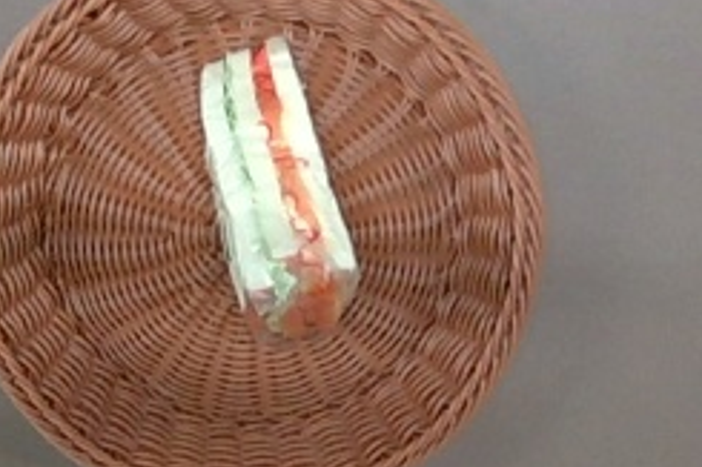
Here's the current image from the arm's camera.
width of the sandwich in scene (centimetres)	5.2
